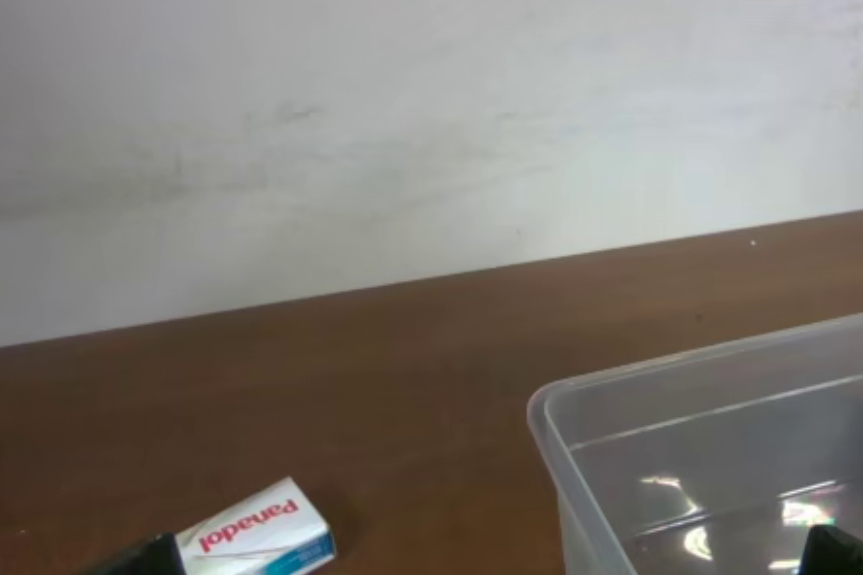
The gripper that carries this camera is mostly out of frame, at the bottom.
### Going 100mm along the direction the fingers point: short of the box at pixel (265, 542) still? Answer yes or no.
yes

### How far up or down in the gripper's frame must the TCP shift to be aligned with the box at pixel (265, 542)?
down by 146mm

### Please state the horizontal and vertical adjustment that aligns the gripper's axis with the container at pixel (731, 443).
right by 112mm; down by 105mm

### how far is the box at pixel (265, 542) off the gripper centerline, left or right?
left by 110mm

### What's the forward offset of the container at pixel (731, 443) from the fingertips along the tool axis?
approximately 178mm

